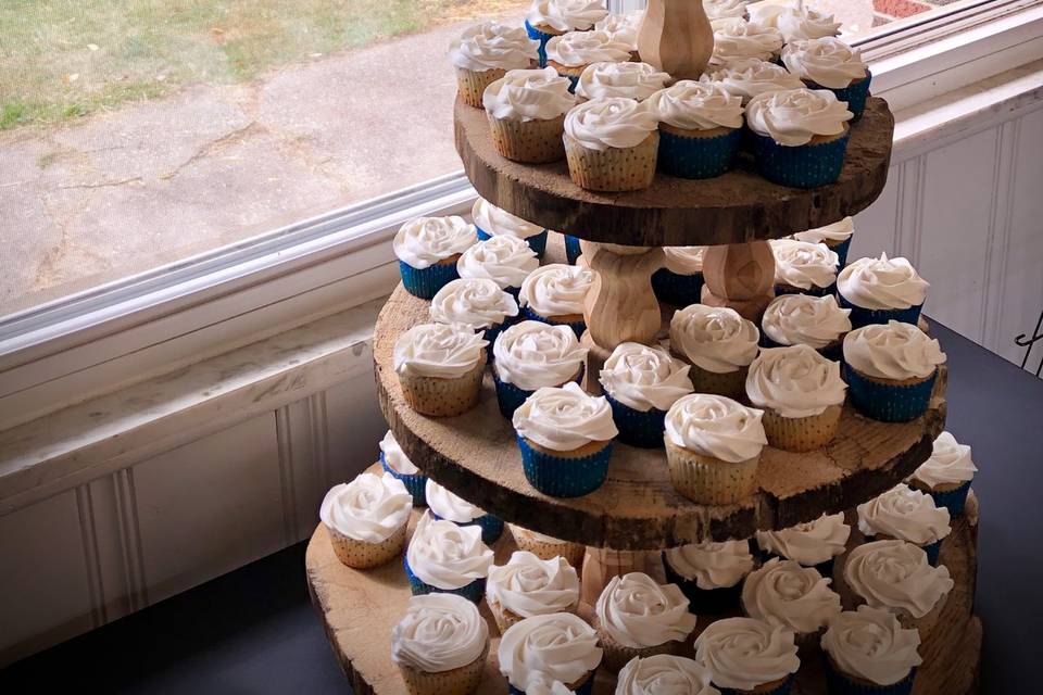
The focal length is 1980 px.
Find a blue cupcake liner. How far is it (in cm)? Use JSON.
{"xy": [564, 470], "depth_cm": 133.1}
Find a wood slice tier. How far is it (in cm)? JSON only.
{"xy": [639, 472], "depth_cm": 138.6}
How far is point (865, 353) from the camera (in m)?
1.420
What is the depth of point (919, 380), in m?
1.402
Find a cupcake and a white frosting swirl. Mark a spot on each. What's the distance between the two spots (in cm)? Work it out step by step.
Cupcake: pixel (565, 440), depth ~ 131.8 cm
White frosting swirl: pixel (564, 418), depth ~ 134.9 cm
Offset in the image plane ~ 1.3 cm
Depth offset = 134.9 - 131.8 = 3.1 cm
Total distance = sqrt(offset in the image plane**2 + depth offset**2) = sqrt(1.3**2 + 3.1**2) = 3.4 cm
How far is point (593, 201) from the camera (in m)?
1.306
